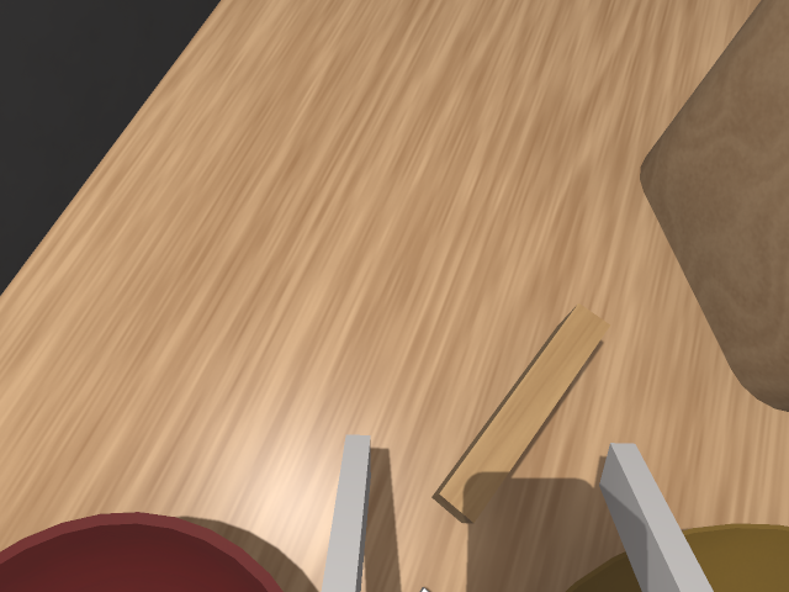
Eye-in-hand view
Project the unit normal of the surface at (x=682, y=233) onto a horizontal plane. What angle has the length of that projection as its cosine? 0 deg
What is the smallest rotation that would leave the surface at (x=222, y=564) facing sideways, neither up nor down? 30 deg
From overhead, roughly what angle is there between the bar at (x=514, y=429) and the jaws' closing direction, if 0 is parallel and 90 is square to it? 53 deg
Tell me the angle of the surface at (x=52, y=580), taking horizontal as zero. 52 deg
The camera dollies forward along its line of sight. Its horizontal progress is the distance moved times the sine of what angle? 23 deg
